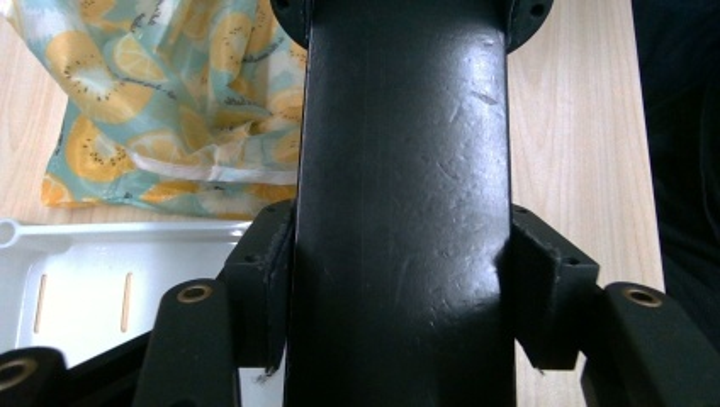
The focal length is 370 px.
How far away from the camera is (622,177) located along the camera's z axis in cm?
23.0

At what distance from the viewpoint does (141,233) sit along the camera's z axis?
203 millimetres

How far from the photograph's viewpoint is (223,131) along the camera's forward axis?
0.216 m

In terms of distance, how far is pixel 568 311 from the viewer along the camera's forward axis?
6.9 cm

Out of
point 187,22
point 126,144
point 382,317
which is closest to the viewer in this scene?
point 382,317

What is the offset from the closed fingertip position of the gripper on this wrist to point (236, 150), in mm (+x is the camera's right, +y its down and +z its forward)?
(-70, -34, 67)

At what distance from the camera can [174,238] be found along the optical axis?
0.221 metres

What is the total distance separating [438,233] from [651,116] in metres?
0.323

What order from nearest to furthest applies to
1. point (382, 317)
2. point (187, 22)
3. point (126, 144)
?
point (382, 317), point (126, 144), point (187, 22)

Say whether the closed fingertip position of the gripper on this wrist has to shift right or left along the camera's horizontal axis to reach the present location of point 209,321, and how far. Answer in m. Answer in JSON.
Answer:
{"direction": "left", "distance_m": 0.034}

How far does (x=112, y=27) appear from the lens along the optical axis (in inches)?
7.94

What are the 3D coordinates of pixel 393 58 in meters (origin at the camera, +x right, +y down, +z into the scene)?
(0.007, -0.032, 0.081)

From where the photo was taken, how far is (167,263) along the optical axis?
0.229m

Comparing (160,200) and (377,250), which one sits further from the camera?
(160,200)

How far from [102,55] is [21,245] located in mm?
121

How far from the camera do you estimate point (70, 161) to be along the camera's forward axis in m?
0.223

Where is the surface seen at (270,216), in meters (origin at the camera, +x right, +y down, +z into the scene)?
(-0.021, 0.003, 0.088)

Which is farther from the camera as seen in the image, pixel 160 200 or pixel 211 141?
pixel 160 200

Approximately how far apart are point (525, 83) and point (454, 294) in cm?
21.6

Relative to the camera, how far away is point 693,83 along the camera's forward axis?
28.9cm

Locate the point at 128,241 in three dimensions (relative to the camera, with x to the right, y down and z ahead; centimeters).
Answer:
(-14.5, 2.4, 22.9)

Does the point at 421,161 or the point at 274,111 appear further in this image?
the point at 274,111

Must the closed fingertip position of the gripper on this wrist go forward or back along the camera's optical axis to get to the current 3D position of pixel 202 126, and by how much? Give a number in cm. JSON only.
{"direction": "forward", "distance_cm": 8.8}

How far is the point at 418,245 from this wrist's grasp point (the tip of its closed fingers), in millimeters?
39

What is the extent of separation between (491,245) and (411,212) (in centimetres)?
1.8

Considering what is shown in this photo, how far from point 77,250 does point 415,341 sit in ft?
0.816

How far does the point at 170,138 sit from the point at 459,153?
5.59 inches
